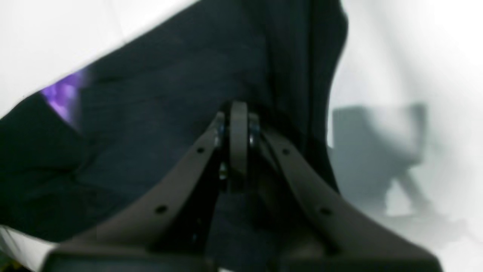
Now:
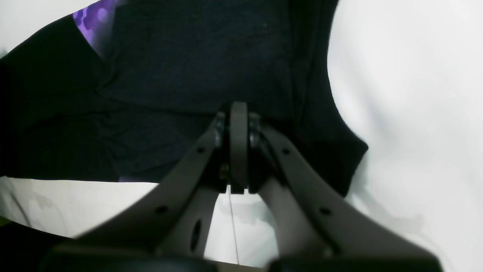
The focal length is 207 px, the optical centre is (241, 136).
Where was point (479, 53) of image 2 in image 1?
[460, 117]
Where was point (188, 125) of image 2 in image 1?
hidden
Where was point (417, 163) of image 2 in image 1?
hidden
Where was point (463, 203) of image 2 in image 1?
out of view
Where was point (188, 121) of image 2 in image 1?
hidden
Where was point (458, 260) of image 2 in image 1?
out of view
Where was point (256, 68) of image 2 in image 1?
hidden
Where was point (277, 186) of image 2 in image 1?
on the gripper
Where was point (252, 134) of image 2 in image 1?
on the gripper
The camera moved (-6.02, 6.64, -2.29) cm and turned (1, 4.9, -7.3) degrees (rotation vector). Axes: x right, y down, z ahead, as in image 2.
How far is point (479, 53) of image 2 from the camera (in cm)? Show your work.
Same point in image 1: (460, 117)
Lens distortion: too large to triangulate
Depth ≈ 14.5 cm
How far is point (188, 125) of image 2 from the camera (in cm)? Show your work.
Same point in image 1: hidden, so can't triangulate
Depth ≈ 19.8 cm
